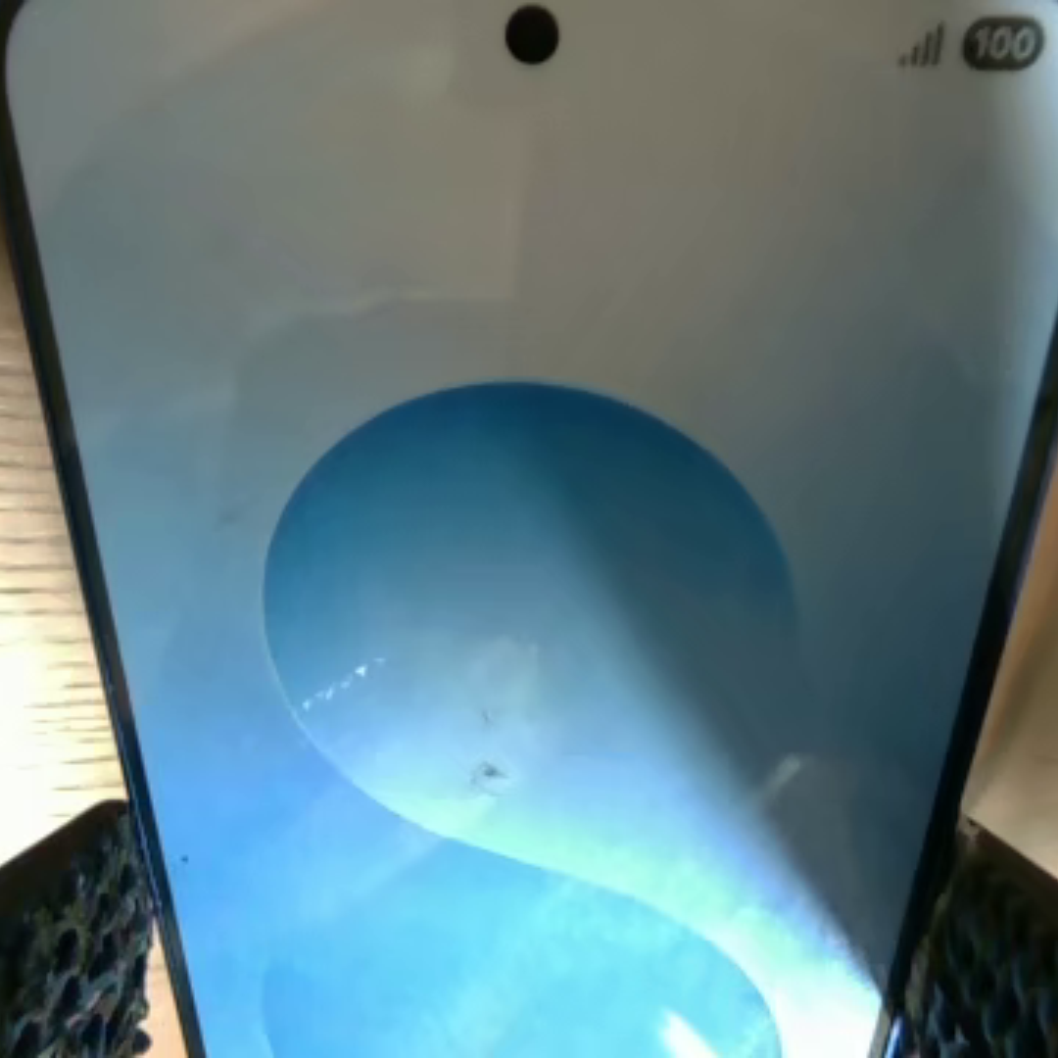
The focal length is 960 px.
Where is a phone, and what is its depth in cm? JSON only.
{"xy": [562, 298], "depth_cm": 6.6}
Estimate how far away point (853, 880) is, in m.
0.084
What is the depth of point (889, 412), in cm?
6.8
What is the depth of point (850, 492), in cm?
7.0
